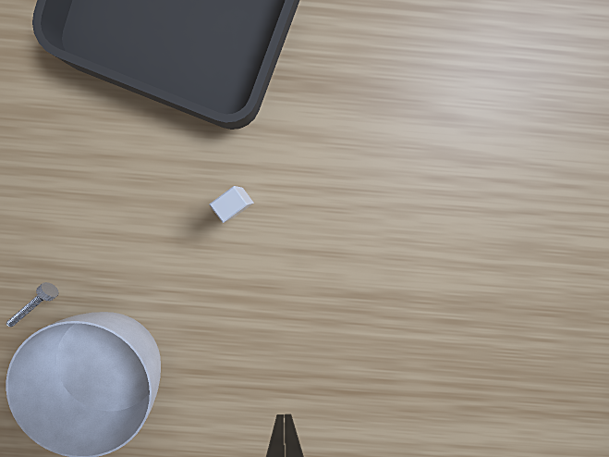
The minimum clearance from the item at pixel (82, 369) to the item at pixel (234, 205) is 11 cm.
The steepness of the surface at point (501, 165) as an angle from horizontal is 0°.
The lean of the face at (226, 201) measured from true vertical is 90°.
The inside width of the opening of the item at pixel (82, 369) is 10 cm.
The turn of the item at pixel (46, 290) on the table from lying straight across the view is 39°.
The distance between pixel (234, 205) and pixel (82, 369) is 19 cm.
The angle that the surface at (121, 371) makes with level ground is 0°.
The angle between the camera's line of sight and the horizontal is 83°.
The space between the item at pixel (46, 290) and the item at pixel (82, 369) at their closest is 2 cm.
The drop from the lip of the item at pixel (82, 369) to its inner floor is 4 cm.
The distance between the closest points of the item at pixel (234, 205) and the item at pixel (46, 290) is 15 cm.
